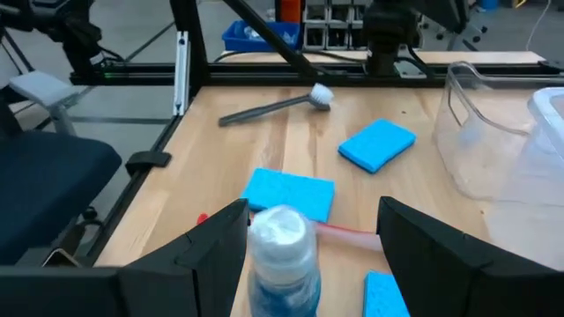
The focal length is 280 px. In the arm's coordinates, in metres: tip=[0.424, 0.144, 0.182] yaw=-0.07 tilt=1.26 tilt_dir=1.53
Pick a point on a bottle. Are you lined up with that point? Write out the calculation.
Bottle: at (285, 276)
Going straight down, the gripper lands at: (311, 239)
Gap right in the picture ≈ -0.011 m
Gap up in the picture ≈ -0.011 m
Picture right, in the arm's axes = (cos(yaw), sin(yaw)) = (cos(-0.07), sin(-0.07)) = (0.998, -0.070)
Picture up, in the arm's axes = (-sin(yaw), cos(yaw)) = (0.070, 0.998)
Move = gap right × picture right + gap up × picture up = -0.011 × (0.998, -0.070) + (-0.011) × (0.070, 0.998) = (-0.012, -0.010) m
Target = tip + move = (0.424, 0.144) + (-0.012, -0.010) = (0.412, 0.134) m
Distance to move = √((-0.012)² + (-0.010)²) = 0.016 m
Lined up (within 0.02 m)? 0.016 < 0.02, so yes
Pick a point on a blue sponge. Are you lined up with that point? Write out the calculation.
Blue sponge: at (275, 188)
Going straight down, the gripper lands at: (311, 239)
Gap right in the picture ≈ -0.031 m
Gap up in the picture ≈ 0.173 m
Picture right, in the arm's axes = (cos(yaw), sin(yaw)) = (cos(-0.07), sin(-0.07)) = (0.998, -0.070)
Picture up, in the arm's axes = (-sin(yaw), cos(yaw)) = (0.070, 0.998)
Move = gap right × picture right + gap up × picture up = -0.031 × (0.998, -0.070) + 0.173 × (0.070, 0.998) = (-0.019, 0.175) m
Target = tip + move = (0.424, 0.144) + (-0.019, 0.175) = (0.405, 0.319) m
Distance to move = √((-0.019)² + 0.175²) = 0.176 m
Lined up (within 0.02 m)? 0.176 ≥ 0.02, so no
